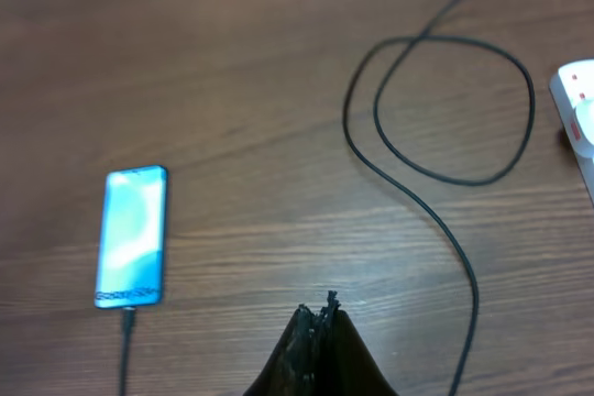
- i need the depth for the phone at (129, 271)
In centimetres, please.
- 39 centimetres
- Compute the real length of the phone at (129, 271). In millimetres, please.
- 158 millimetres
